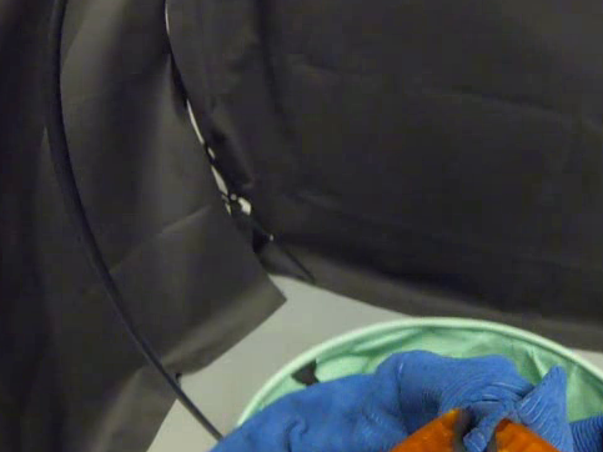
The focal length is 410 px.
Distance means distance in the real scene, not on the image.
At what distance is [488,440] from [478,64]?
0.638 metres

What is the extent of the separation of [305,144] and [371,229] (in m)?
0.258

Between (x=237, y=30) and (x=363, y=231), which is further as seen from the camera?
(x=363, y=231)

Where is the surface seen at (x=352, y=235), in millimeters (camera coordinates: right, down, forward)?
(118, 24, 922)

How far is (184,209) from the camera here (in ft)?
2.811

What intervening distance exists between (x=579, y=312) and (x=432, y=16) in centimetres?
85.1

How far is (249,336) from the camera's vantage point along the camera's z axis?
93.9 centimetres

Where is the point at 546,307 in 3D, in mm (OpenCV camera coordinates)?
(583, 237, 826)

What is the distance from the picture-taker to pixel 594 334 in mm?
793

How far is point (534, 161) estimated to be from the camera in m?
0.620

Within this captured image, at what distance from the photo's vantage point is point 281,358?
0.877 m

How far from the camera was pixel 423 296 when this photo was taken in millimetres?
948

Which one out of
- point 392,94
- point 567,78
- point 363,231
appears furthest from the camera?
point 363,231

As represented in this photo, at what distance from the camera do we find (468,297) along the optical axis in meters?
0.900

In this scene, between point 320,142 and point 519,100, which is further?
point 320,142

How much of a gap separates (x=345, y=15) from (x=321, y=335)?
76.9 cm

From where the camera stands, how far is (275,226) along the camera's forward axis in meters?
1.019

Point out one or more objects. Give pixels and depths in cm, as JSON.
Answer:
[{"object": "round green hamper", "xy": [357, 347], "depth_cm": 33.8}]
